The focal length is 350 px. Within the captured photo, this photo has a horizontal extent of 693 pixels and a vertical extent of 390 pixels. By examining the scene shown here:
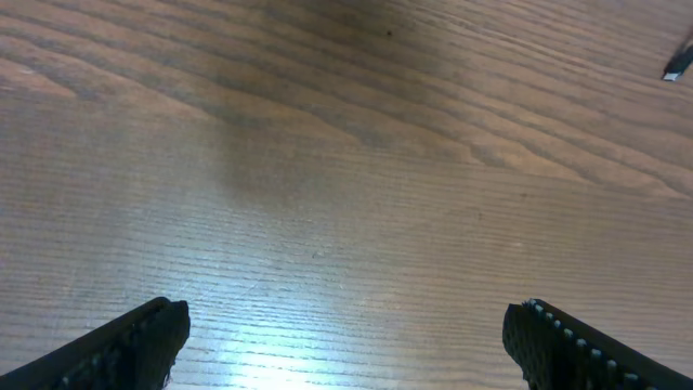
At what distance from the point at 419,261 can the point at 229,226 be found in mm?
126

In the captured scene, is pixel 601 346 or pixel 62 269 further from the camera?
pixel 62 269

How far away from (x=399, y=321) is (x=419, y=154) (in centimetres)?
11.3

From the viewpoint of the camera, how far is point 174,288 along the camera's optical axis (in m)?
0.204

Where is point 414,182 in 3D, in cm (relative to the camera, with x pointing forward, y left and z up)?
(23.5, -4.3, 0.9)

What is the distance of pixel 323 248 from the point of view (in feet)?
0.733

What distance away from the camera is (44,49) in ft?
0.603

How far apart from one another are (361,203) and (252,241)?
71 millimetres

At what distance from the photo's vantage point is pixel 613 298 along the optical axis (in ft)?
0.915

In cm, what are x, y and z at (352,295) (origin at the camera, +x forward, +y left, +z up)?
(23.0, -0.2, -6.5)

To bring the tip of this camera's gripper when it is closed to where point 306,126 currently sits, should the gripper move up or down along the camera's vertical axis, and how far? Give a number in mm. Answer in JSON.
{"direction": "up", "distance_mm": 76}

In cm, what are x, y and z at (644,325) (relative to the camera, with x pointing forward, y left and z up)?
(28.8, -24.4, -10.7)

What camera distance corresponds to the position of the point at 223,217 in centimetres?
20.9

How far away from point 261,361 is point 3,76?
0.688ft

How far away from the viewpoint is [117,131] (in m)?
0.193

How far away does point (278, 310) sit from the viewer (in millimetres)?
219

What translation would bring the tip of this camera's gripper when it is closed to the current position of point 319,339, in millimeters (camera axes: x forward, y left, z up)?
(131, 18, -59)

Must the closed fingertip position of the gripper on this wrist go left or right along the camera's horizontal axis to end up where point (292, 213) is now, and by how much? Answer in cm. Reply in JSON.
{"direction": "left", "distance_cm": 3.4}

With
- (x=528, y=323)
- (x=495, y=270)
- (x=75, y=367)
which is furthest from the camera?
(x=495, y=270)

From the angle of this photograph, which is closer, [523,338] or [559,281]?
[523,338]

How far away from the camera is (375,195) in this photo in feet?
0.753

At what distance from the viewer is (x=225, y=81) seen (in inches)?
8.06

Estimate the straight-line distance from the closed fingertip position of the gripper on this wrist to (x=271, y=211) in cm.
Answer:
13.1

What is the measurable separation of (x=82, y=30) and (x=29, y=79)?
3.7 centimetres

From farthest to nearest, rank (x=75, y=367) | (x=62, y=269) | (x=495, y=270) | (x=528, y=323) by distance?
(x=495, y=270) > (x=62, y=269) > (x=528, y=323) > (x=75, y=367)

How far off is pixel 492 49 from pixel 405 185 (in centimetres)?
11.4

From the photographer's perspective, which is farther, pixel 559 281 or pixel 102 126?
pixel 559 281
